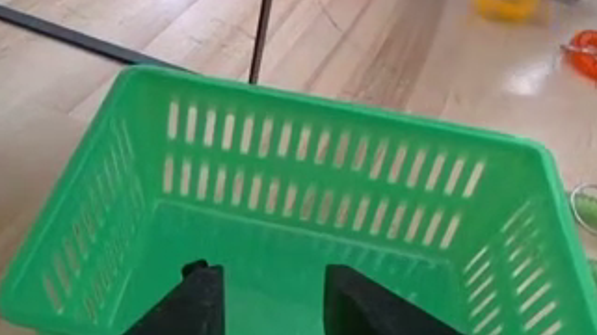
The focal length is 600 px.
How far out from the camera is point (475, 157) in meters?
0.225

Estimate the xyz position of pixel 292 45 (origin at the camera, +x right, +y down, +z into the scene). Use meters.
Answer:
(-0.005, -0.073, 0.367)

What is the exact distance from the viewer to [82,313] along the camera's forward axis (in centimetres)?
18.5

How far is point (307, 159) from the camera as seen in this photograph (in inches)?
9.06

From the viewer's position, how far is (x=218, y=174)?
9.30 inches

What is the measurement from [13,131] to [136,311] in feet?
0.388

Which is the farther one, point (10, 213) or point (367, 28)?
point (367, 28)

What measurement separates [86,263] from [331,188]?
0.098 metres

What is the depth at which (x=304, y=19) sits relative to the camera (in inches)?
15.47

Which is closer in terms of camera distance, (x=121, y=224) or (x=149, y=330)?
(x=149, y=330)

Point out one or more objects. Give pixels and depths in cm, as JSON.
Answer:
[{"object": "green basket", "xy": [311, 241], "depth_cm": 24.9}]

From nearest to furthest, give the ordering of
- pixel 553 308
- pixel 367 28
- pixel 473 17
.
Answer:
1. pixel 553 308
2. pixel 367 28
3. pixel 473 17

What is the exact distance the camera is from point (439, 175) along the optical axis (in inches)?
9.08

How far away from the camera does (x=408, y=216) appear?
0.242 meters

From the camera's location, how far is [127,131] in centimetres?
21.5

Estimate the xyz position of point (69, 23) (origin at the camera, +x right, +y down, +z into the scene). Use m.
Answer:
(-0.136, -0.086, 0.347)

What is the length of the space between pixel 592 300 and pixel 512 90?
8.48 inches

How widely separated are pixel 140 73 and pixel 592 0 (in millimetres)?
404
